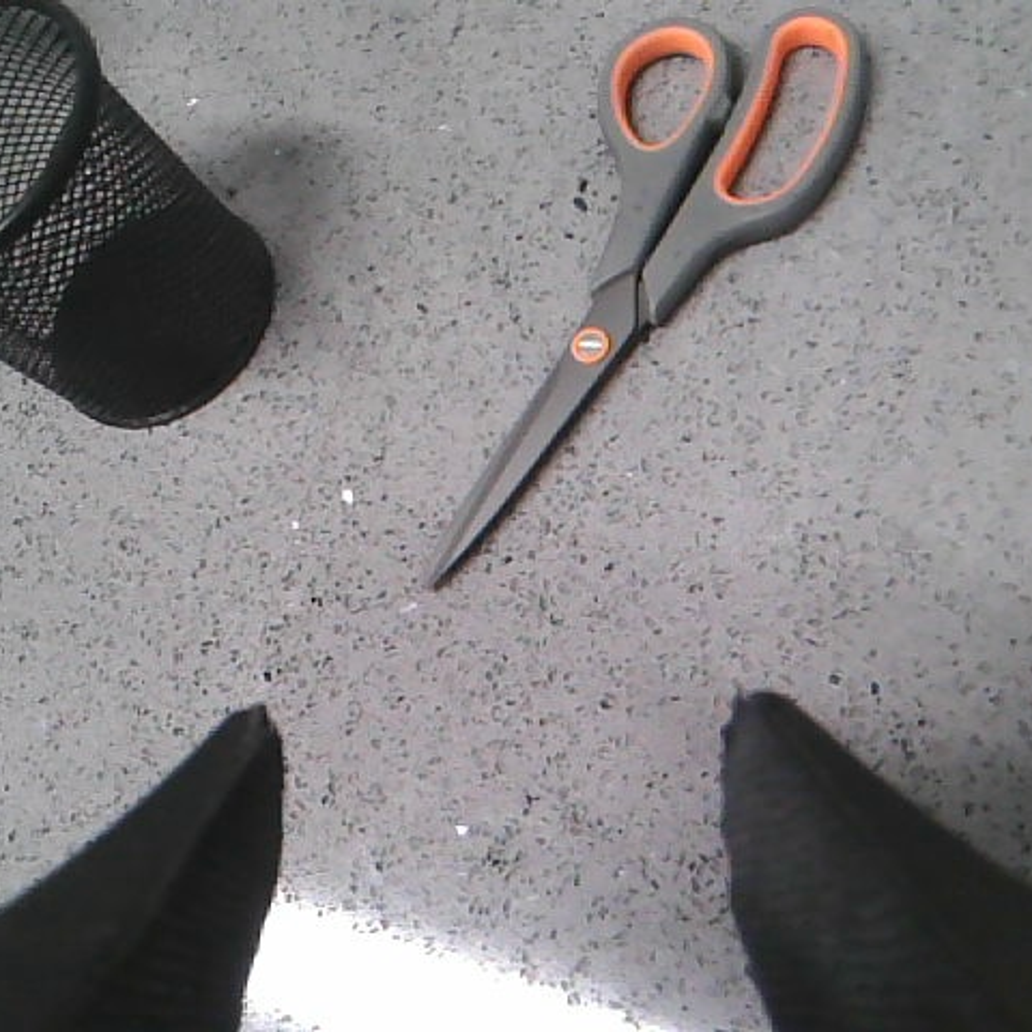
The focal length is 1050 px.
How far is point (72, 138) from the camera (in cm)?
24.7
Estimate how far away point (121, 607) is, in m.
0.32
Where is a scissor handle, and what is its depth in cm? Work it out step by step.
Position in the image: (717, 220)
Edge pixels: (714, 152), (815, 204)
Size in pixels = √((815 − 714)² + (204 − 152)²) = 114 px
Physical size ≈ 3.3 cm
Depth = focal length × physical size / size in pixels = 1050 × 3.3 / 114 = 30.4 cm
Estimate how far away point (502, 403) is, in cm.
30.1
